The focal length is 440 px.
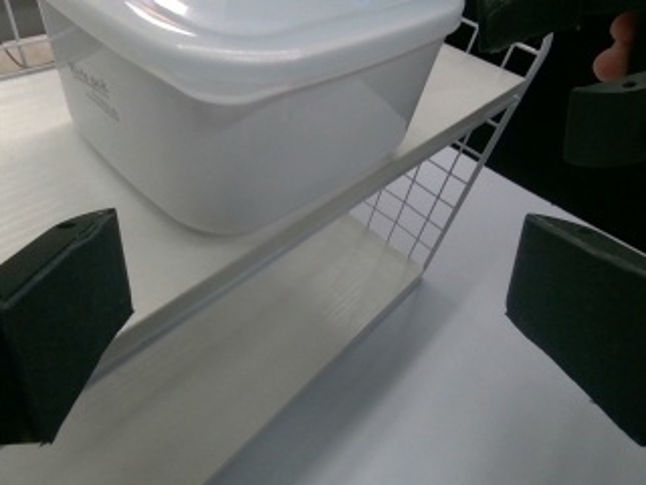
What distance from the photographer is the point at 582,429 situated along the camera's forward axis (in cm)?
34.8

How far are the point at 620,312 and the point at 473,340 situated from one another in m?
0.34

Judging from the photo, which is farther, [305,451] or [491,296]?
[491,296]

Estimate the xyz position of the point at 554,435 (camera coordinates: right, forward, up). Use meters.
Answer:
(0.172, 0.340, -0.144)

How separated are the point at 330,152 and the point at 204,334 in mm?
216

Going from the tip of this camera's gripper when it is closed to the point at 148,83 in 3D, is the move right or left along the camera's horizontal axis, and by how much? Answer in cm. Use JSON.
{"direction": "left", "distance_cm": 4.3}

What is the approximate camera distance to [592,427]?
0.35 m

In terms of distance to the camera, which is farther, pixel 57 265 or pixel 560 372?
pixel 560 372

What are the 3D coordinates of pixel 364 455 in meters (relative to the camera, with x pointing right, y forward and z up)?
(0.028, 0.301, -0.146)

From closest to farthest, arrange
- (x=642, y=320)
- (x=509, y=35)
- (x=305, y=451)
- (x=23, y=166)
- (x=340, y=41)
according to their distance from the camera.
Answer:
(x=642, y=320), (x=340, y=41), (x=23, y=166), (x=509, y=35), (x=305, y=451)

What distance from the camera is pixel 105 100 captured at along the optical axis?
0.14 m

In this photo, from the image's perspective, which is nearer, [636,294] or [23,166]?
[636,294]

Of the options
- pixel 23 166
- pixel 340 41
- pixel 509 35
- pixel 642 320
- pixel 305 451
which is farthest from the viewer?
pixel 305 451

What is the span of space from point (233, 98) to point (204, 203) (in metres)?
0.04

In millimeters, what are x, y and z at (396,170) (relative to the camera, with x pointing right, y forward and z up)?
(33, 201, 32)

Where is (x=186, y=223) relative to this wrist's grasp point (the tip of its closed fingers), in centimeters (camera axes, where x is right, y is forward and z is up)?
(-4.1, 3.3, 0.2)

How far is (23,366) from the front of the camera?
0.180 ft

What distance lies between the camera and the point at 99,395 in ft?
0.91

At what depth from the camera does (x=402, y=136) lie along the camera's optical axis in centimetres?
19.5

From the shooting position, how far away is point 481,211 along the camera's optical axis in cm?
51.3

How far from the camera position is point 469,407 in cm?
34.2

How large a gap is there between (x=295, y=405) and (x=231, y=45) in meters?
0.27

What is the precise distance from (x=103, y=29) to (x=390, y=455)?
30.0 cm

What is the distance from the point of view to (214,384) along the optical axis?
29.9 centimetres

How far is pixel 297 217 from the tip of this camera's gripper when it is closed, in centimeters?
5.2

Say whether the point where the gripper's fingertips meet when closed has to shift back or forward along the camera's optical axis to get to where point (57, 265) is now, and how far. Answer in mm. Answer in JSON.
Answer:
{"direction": "back", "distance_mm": 44}

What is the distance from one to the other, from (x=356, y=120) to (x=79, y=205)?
0.10 meters
